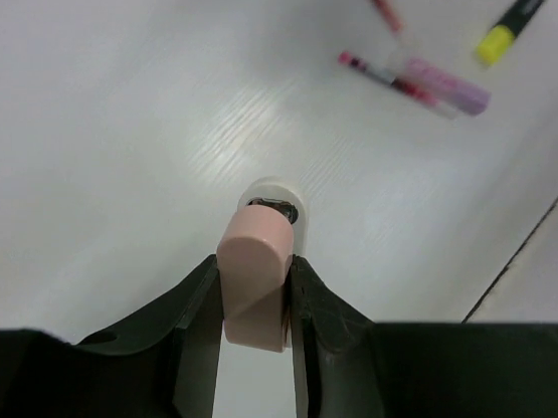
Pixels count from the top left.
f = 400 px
Question: farther from camera: the surface at (345,31) or the surface at (59,9)?
Answer: The surface at (345,31) is the farther one.

Question: How far is it from the surface at (270,46) over to the surface at (406,23)? A rough figure will do.
Answer: Around 15 cm, point to point.

Question: Can you tell how far the surface at (271,26) is from the camera? A rough figure will do.
Answer: About 38 cm from the camera.

Question: Next, the distance between the surface at (212,211) and the surface at (59,9). A rough figure will do.
Answer: approx 22 cm

